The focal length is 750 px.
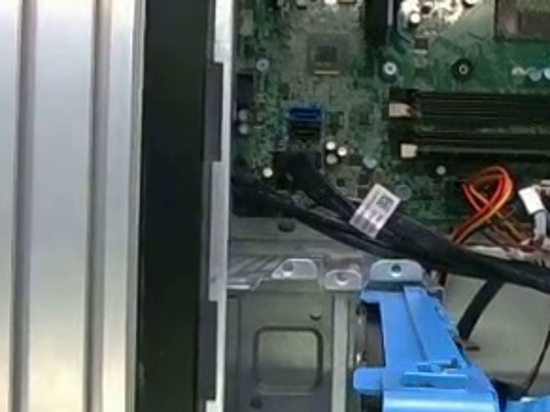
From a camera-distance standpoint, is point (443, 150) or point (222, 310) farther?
point (443, 150)

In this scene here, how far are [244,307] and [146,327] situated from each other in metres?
0.171

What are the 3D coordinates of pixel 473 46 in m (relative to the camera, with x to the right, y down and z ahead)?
(0.105, -0.084, 0.385)

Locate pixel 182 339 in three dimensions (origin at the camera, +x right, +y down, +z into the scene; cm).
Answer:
(-2.8, 4.1, 24.0)

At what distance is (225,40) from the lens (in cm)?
24.5

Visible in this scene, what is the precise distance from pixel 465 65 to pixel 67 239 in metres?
0.234

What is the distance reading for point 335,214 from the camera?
1.089ft

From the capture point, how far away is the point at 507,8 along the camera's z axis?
382 mm

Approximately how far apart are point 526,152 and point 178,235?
210 millimetres

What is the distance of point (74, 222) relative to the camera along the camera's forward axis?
1.389 feet

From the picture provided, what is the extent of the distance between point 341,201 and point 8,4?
227mm

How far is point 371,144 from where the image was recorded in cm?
38.9

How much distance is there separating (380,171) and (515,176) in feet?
0.227

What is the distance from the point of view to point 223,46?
24.5 cm

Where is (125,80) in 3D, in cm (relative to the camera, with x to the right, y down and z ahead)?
(-8.0, -6.9, 42.1)

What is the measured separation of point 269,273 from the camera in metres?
0.257

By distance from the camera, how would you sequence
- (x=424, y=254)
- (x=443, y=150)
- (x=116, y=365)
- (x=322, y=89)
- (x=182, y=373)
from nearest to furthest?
(x=182, y=373)
(x=424, y=254)
(x=443, y=150)
(x=322, y=89)
(x=116, y=365)

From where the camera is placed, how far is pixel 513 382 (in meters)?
0.402

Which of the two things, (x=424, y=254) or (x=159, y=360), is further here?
(x=424, y=254)

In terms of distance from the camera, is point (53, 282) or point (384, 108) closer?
point (384, 108)

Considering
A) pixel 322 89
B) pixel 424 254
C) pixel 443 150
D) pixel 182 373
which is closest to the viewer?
pixel 182 373

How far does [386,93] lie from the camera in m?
0.389

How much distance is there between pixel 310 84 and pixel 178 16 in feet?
0.526
